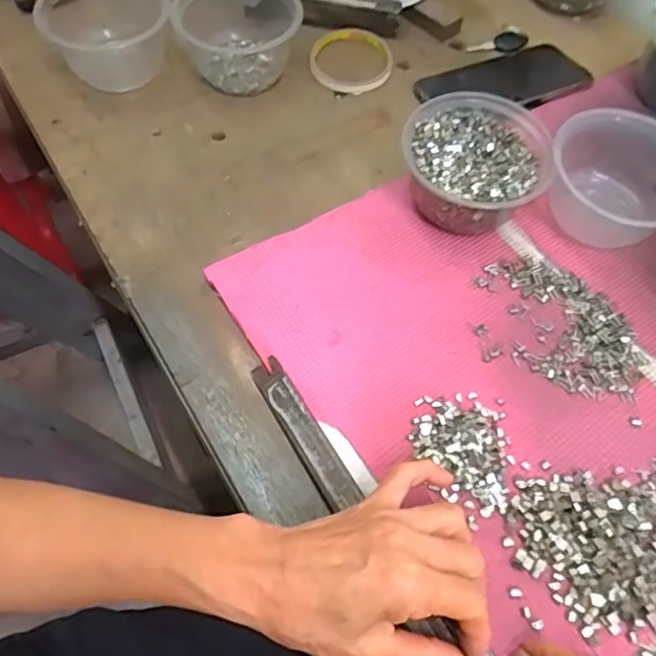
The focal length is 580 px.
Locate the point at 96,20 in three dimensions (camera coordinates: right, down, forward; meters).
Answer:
(-0.240, -0.319, 0.603)

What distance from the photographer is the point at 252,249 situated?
454 millimetres

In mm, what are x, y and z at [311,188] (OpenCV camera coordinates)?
(-14, -119, 498)

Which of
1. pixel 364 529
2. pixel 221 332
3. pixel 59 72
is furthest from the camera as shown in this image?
pixel 59 72

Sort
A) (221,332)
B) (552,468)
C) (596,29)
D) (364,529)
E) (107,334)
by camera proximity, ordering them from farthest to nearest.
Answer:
(107,334) → (596,29) → (221,332) → (552,468) → (364,529)

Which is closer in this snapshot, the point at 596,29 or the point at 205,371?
the point at 205,371

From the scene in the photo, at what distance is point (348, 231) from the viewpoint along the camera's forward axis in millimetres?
468

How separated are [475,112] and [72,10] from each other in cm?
43.1

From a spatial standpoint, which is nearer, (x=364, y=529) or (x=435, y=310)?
(x=364, y=529)

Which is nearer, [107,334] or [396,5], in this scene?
[396,5]

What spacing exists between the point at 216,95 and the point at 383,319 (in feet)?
0.939

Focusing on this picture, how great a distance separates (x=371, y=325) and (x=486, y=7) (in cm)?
45.7

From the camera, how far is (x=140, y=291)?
448mm

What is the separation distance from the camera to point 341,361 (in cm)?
41.2

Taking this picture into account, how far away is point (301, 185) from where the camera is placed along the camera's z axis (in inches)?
19.60

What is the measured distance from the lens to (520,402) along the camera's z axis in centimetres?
40.2

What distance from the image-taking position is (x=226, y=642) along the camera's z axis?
1.717 ft

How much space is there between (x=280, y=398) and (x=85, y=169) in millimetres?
283

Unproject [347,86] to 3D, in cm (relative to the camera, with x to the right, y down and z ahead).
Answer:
(1.9, -23.6, 56.9)

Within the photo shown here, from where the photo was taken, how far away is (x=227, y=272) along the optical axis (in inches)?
17.41

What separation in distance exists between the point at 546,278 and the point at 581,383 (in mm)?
88

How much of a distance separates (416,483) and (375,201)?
24.7 cm

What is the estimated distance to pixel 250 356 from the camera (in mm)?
422
